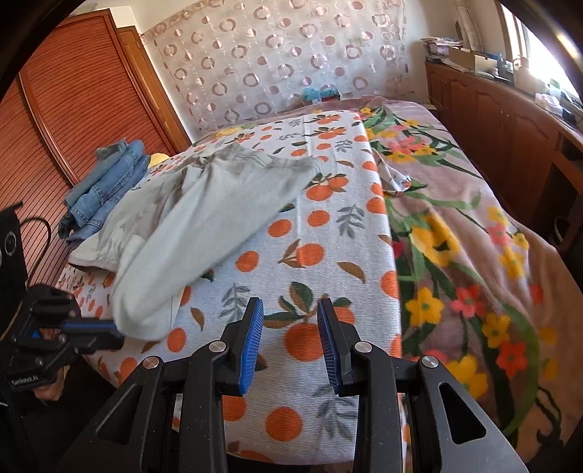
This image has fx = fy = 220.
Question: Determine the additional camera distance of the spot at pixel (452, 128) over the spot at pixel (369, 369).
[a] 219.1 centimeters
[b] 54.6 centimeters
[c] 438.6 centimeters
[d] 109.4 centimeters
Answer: d

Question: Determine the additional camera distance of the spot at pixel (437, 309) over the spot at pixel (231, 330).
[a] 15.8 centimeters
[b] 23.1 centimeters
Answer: b

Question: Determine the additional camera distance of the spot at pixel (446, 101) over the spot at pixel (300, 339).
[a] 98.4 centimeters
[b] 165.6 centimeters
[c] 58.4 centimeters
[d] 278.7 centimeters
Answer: a

